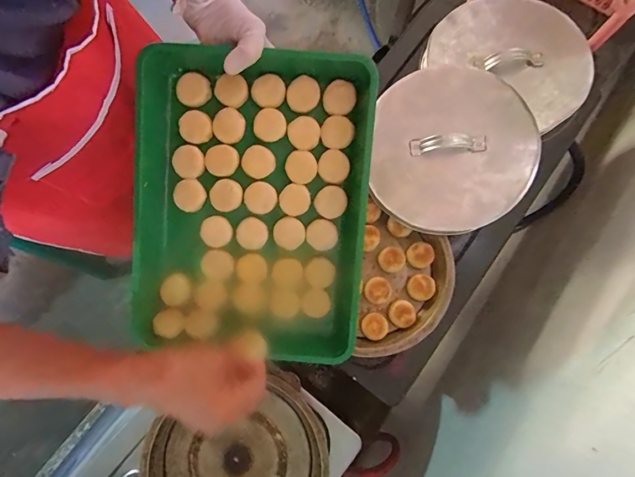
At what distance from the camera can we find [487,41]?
63.8cm

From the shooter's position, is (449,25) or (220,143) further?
(449,25)

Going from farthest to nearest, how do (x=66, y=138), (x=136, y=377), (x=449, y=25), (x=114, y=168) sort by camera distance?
(x=449, y=25) > (x=114, y=168) > (x=66, y=138) > (x=136, y=377)

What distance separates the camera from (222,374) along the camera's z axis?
0.33 metres

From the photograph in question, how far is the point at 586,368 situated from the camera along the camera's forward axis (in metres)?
0.51

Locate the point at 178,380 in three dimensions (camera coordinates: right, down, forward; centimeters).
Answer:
(-12.3, 12.4, 31.4)

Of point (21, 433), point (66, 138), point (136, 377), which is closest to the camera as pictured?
point (136, 377)

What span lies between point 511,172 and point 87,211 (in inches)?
24.21

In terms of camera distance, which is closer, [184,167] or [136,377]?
[136,377]

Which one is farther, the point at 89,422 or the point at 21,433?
the point at 21,433

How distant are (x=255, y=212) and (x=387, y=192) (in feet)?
0.69

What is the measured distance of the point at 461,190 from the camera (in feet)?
1.82

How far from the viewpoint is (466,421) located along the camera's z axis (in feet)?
2.19

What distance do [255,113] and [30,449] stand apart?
1.22 meters

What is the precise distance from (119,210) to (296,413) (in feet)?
1.37

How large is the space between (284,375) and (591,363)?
41.2 centimetres

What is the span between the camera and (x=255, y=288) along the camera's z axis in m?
0.47

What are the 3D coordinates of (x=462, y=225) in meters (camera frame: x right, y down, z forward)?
(0.206, -0.019, 0.542)

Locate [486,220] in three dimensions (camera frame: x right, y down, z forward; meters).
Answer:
(0.240, -0.026, 0.544)

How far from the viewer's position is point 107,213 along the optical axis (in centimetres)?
54.4

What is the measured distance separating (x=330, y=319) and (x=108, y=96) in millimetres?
395

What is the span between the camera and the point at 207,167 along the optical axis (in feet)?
1.46

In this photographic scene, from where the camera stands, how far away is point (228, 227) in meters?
0.46
